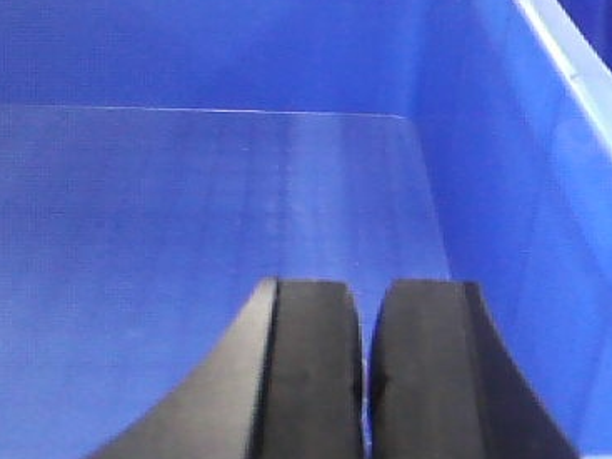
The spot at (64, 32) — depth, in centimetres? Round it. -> 49
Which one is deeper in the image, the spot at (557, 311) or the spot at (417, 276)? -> spot at (417, 276)
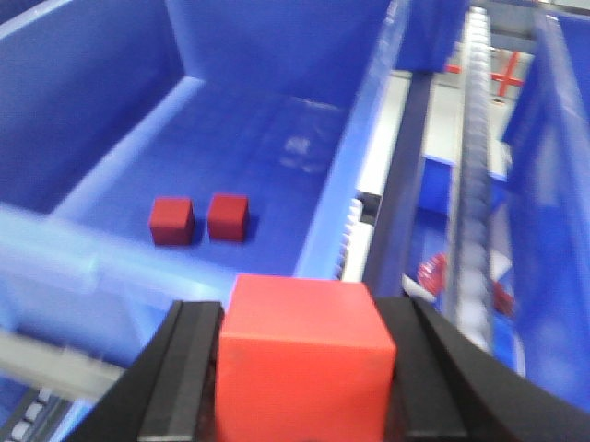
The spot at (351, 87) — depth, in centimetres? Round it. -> 64
